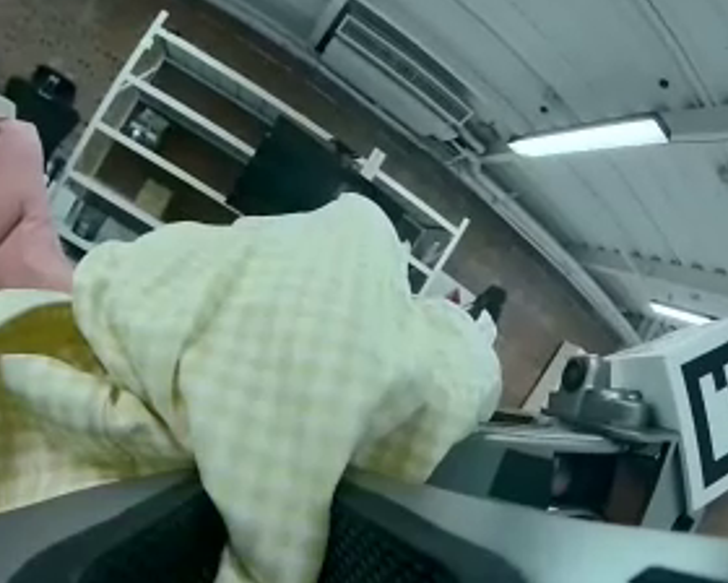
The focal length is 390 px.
Measured from the camera, the farther of the spot at pixel (516, 451) and the spot at pixel (276, 519) is the spot at pixel (516, 451).
Measured from the camera, the farther of the spot at pixel (209, 446) and the spot at pixel (79, 53) is the spot at pixel (79, 53).
The spot at pixel (279, 212) is at a depth of 2.72 meters.
